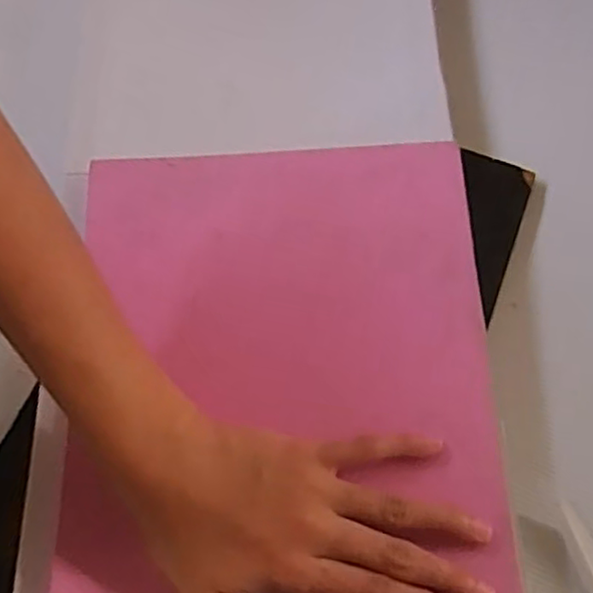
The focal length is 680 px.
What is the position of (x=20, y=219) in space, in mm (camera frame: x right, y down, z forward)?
(-106, -31, 288)

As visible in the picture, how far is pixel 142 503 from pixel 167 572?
33 millimetres

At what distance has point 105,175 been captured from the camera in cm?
42.0

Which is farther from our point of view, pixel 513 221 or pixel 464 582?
pixel 513 221

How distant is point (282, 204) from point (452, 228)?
0.099m

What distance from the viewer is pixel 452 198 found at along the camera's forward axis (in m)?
0.381

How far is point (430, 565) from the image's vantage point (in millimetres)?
306

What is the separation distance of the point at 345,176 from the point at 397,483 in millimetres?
177

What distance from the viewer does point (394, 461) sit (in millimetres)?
339

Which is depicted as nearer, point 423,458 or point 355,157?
point 423,458

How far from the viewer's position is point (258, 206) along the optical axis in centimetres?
39.9

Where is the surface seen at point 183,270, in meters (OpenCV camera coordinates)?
(-0.060, -0.015, 0.390)

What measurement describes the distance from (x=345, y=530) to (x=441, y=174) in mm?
203

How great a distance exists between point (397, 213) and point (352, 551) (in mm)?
182

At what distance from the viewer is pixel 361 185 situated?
1.297 ft

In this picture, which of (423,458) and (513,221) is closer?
(423,458)

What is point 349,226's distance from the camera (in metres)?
0.384

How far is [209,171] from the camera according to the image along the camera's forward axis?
0.411 metres

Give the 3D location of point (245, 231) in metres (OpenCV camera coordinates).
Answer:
(-0.026, -0.037, 0.394)

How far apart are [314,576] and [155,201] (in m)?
0.225

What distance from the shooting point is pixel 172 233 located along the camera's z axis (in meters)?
0.400
